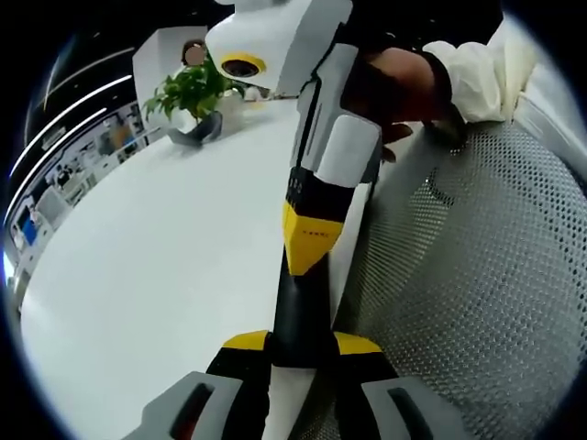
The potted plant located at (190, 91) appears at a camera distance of 380 millimetres.
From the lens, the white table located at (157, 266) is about 169 millimetres away.
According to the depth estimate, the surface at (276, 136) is 436 millimetres from the camera.
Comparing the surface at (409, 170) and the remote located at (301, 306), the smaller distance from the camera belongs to the remote located at (301, 306).
